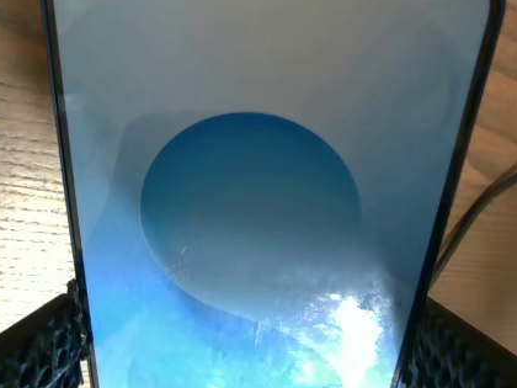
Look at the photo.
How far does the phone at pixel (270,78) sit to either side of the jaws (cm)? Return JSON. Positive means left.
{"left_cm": -0.5}

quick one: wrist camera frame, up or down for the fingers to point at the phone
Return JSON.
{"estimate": "up"}

